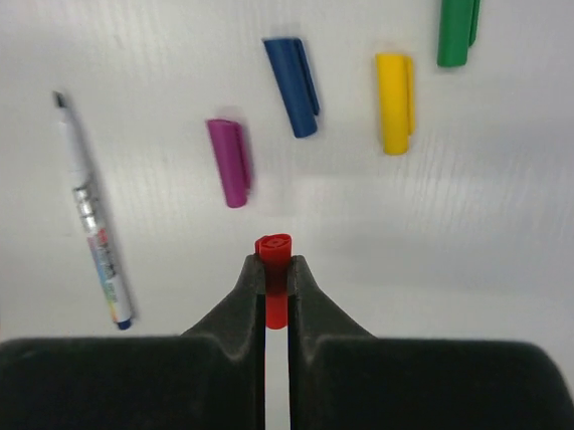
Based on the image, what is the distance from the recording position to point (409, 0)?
15.0 centimetres

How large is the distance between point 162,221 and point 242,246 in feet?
0.142

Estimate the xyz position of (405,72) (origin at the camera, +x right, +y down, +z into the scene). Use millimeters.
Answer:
(47, -56, 157)

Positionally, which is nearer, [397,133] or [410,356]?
[410,356]

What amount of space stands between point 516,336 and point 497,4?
17.1 centimetres

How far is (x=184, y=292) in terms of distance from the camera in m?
0.223

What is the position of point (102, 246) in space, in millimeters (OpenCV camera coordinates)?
(-97, 17, 204)

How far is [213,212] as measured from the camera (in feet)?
0.649

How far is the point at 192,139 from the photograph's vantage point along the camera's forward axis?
0.594 ft

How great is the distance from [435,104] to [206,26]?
0.328 feet

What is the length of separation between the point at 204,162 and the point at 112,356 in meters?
0.158

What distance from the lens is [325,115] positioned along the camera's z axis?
0.565 ft

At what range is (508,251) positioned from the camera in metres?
0.196

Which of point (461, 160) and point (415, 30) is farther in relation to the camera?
point (461, 160)

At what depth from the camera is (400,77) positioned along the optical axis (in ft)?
0.512

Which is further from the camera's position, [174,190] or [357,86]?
[174,190]

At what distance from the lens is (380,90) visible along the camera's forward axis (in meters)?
0.161

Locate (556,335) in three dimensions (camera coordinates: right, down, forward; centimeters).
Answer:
(15.0, 6.7, 21.8)

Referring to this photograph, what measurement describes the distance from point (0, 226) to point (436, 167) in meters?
0.228

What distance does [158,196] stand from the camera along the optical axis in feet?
0.642

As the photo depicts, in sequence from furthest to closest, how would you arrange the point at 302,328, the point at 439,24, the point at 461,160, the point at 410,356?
the point at 461,160 → the point at 439,24 → the point at 302,328 → the point at 410,356

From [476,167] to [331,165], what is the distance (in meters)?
0.065

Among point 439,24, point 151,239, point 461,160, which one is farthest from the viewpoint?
point 151,239
